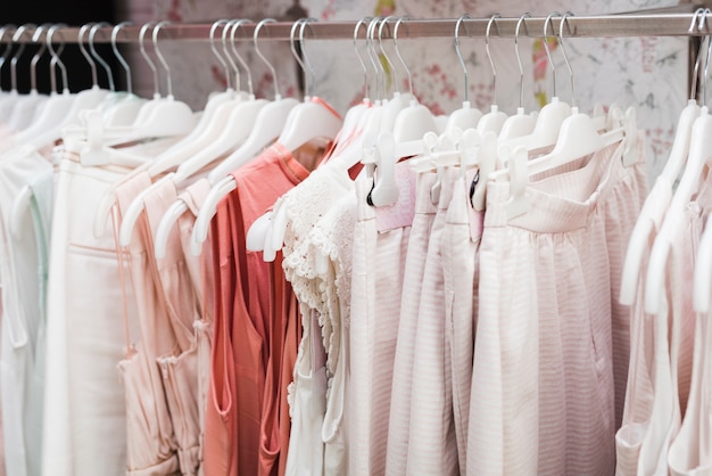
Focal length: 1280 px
Find the distance between the white plastic hanger at x=663, y=180 and the camera.
Answer:
around 41.9 inches
